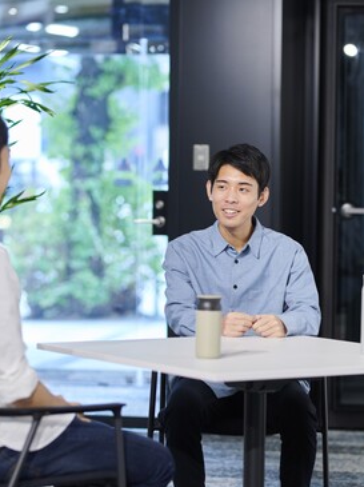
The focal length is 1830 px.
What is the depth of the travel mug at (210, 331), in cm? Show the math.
Edges: (209, 295), (208, 359)
Physical size ≈ 17.2 cm
Size in the image = √((209 − 208)² + (359 − 295)²) = 64 px
Distance from the camera = focal length × physical size / size in the image = 1830 × 17.2 / 64 = 491.8 cm
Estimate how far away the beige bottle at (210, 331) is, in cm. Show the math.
Edges: (209, 295), (208, 359)
Physical size ≈ 17.2 cm
Size in the image = √((209 − 208)² + (359 − 295)²) = 64 px
Distance from the camera = focal length × physical size / size in the image = 1830 × 17.2 / 64 = 491.8 cm
